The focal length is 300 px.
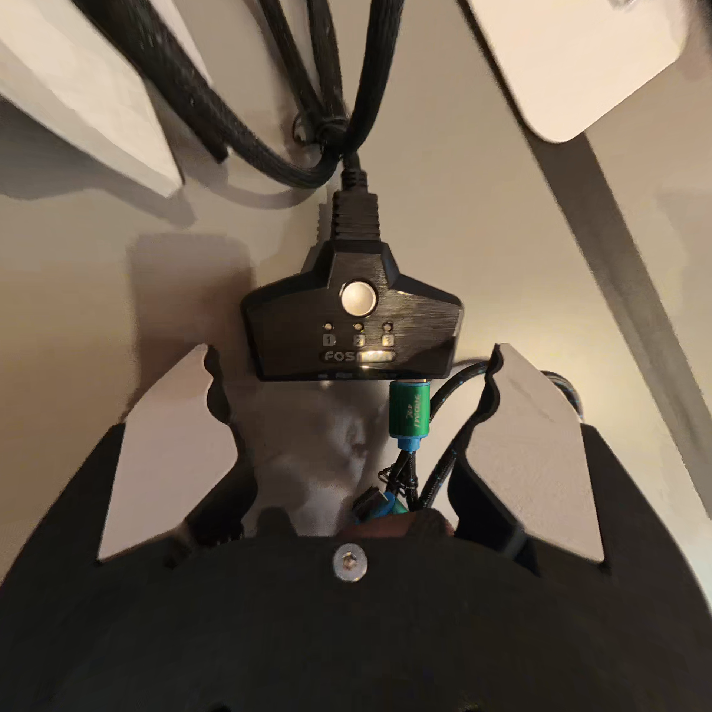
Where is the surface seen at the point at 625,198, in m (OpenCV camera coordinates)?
(0.188, -0.110, 0.208)

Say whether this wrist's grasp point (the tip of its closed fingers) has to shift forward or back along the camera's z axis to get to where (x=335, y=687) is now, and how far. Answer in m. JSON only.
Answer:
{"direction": "back", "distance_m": 0.107}

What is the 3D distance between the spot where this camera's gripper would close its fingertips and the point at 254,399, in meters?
0.057

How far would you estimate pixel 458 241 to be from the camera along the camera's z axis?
0.173 metres

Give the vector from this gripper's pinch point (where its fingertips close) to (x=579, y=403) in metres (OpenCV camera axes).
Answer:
(0.143, 0.038, 0.046)

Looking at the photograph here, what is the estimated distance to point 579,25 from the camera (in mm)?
184

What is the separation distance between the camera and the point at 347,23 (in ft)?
0.485

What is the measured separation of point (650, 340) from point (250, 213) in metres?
0.289

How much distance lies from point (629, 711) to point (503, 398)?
0.063 m

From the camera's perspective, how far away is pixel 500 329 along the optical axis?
185 mm

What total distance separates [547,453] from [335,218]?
0.115 m

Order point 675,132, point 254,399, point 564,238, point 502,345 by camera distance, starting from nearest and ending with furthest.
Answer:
point 502,345, point 254,399, point 564,238, point 675,132

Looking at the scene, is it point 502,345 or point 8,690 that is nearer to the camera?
point 8,690

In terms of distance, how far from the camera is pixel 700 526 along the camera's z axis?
25.5 cm

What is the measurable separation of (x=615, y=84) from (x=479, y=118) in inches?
4.28

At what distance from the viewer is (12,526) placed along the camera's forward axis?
0.397ft

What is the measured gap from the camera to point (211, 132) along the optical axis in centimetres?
9.7

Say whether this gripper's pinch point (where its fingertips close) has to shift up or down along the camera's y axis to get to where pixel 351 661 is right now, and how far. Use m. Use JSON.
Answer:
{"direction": "down", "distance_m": 0.049}

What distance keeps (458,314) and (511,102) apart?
0.479ft

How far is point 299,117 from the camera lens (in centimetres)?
14.3

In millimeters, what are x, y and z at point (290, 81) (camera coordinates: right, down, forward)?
(-31, -130, 141)

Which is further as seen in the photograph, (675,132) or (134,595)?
(675,132)

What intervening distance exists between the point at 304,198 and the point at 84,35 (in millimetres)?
93

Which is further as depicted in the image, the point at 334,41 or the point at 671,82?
the point at 671,82

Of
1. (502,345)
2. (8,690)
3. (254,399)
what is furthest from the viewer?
(254,399)

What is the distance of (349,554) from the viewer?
0.052 metres

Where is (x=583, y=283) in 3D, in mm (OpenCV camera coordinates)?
(153, -49, 201)
